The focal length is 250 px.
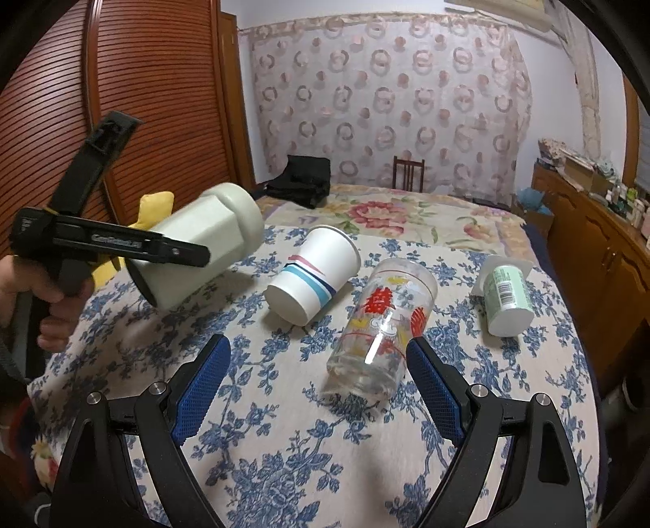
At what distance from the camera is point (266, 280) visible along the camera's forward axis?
0.959 feet

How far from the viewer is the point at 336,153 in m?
1.88

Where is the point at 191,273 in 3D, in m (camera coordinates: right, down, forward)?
(-0.109, 0.003, 0.195)

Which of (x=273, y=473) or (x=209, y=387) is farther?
(x=273, y=473)

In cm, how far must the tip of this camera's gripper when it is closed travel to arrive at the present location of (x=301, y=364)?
8.1

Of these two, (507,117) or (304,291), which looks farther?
(507,117)

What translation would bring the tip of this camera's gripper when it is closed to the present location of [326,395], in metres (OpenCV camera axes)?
(0.005, 0.059, 0.043)

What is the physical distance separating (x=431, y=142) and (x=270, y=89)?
1.38 metres

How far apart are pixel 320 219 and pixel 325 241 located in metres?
0.81

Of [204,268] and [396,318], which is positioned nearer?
[396,318]

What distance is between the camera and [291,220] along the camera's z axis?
1.00 meters

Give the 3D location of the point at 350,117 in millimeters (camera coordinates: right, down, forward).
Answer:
(250, -1169, 1670)

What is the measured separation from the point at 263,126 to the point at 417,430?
2.32 meters

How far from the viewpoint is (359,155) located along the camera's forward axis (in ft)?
6.01

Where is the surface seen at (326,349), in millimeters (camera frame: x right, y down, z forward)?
(7, 69, 209)

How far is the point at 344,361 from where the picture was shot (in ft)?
0.50

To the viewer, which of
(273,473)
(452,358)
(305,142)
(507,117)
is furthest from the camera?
(305,142)

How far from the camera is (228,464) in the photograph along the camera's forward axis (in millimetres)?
126

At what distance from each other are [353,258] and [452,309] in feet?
0.39

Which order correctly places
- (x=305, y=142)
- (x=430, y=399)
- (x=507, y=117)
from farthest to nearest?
1. (x=305, y=142)
2. (x=507, y=117)
3. (x=430, y=399)

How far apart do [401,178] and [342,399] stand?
1942 millimetres

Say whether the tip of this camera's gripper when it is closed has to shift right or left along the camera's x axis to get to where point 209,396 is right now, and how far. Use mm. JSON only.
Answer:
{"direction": "left", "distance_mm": 45}

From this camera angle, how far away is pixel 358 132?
172.0 cm

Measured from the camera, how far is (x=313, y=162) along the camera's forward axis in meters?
1.22

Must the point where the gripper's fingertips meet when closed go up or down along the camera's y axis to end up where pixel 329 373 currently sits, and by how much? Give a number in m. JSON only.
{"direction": "down", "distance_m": 0.040}

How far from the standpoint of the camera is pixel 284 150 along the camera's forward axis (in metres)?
2.01

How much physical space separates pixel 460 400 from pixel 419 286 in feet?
0.40
